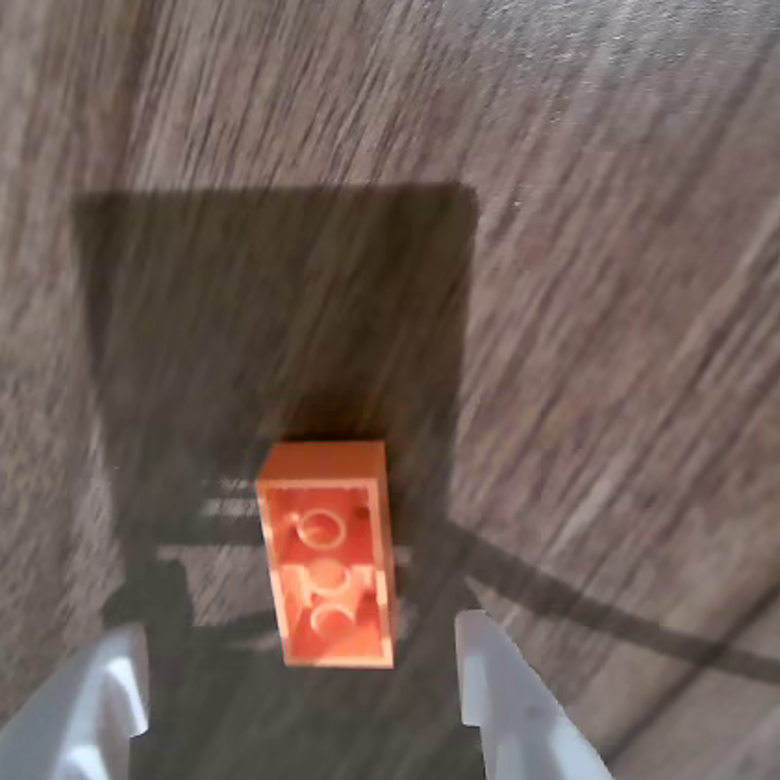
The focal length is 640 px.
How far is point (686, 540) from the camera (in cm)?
10.7
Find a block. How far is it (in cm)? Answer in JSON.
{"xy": [321, 490], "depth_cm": 9.9}
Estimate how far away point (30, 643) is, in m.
0.134
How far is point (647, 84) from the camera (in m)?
0.084
